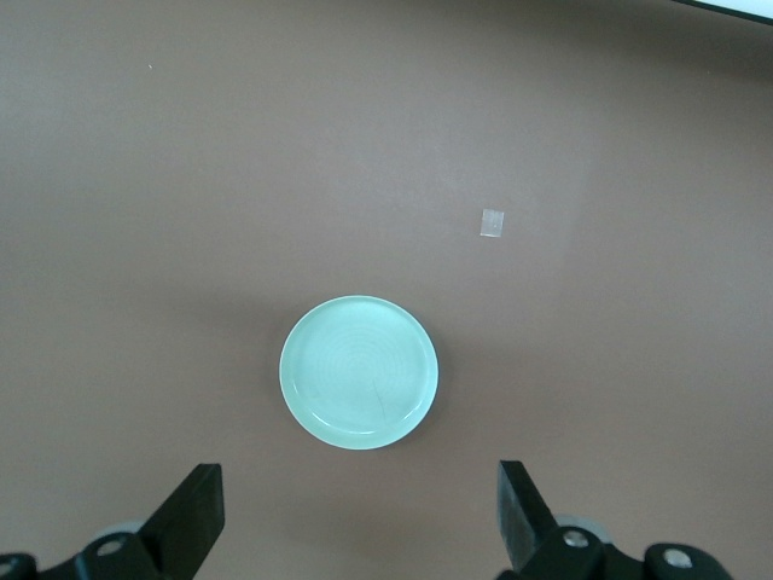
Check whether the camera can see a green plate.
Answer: Yes.
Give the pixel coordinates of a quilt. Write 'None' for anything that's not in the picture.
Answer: None
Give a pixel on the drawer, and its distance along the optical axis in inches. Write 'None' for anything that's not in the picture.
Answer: None
